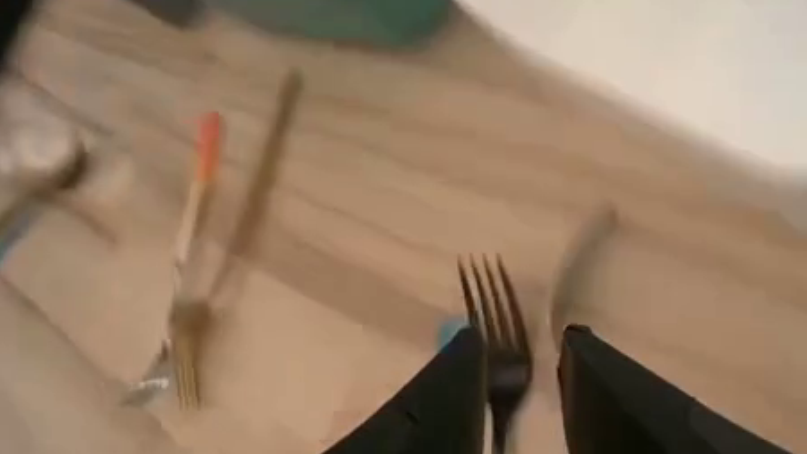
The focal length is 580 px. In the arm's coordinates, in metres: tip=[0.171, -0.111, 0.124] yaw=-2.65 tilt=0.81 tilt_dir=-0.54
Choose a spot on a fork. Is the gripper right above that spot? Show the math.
Fork: pixel (490, 307)
Where the gripper would land: (670, 393)
Offset right in the image ≈ -0.076 m
Offset up in the image ≈ 0.041 m
Image right, in the arm's axes = (cos(yaw), sin(yaw)) = (cos(-2.65), sin(-2.65)) = (-0.882, -0.472)
Image up, in the arm's axes = (-sin(yaw), cos(yaw)) = (0.472, -0.882)
Move = offset right * image right + offset up * image up = -0.076 * (-0.882, -0.472) + 0.041 * (0.472, -0.882) = (0.086, 0.000) m
Goal = tip + move = (0.171, -0.111) + (0.086, 0.000) = (0.257, -0.111) m
Distance to move = sqrt(0.086^2 + 0.000^2) = 0.086 m
Lined up (within 0.02 m)? 0.086 >= 0.02, so no
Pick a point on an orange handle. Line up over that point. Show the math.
Orange handle: pixel (212, 121)
Where the gripper would land: (670, 393)
Offset right in the image ≈ -0.288 m
Offset up in the image ≈ 0.194 m
Image right, in the arm's axes = (cos(yaw), sin(yaw)) = (cos(-2.65), sin(-2.65)) = (-0.882, -0.472)
Image up, in the arm's axes = (-sin(yaw), cos(yaw)) = (0.472, -0.882)
Move = offset right * image right + offset up * image up = -0.288 * (-0.882, -0.472) + 0.194 * (0.472, -0.882) = (0.346, -0.035) m
Goal = tip + move = (0.171, -0.111) + (0.346, -0.035) = (0.517, -0.146) m
Distance to move = sqrt(0.346^2 + (-0.035)^2) = 0.348 m
Lined up to begin with (within 0.02 m)? 0.348 >= 0.02, so no
